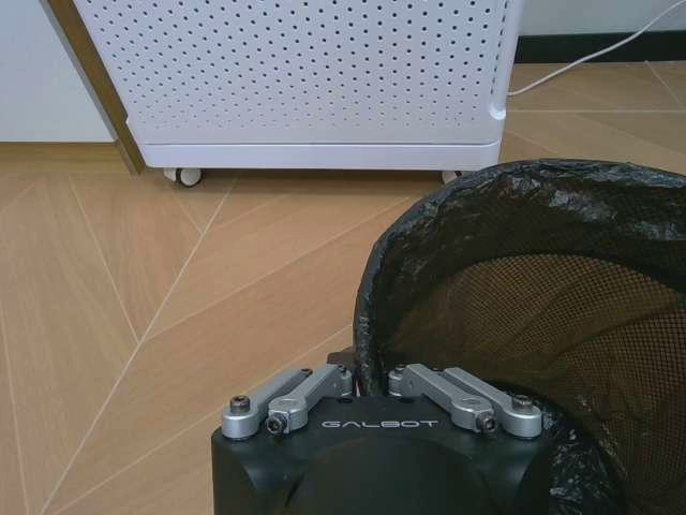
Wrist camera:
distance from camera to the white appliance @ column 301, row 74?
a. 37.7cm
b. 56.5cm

b.

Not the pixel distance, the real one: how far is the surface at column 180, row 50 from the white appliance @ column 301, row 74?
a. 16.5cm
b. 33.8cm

a.

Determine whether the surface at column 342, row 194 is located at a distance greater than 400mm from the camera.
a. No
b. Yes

b.

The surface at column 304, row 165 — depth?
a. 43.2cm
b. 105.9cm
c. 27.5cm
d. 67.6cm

d.

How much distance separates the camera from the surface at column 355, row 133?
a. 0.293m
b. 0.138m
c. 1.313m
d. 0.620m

d.

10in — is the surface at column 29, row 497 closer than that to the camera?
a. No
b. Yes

a.

